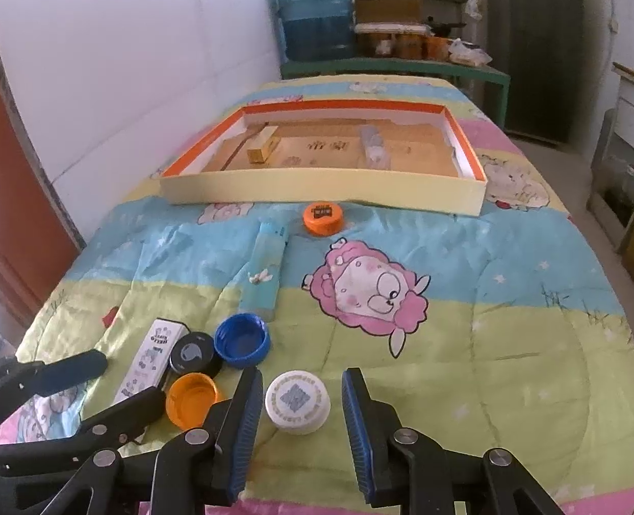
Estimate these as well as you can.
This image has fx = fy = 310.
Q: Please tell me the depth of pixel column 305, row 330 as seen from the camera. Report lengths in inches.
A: 6.9
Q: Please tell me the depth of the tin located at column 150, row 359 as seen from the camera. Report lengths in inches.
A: 6.2
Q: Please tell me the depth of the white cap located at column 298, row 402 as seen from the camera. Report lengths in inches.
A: 5.2
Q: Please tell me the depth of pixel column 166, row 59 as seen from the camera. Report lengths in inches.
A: 15.5
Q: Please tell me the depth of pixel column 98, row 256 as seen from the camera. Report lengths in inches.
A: 10.0
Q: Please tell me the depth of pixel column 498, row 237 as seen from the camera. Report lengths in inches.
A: 8.7
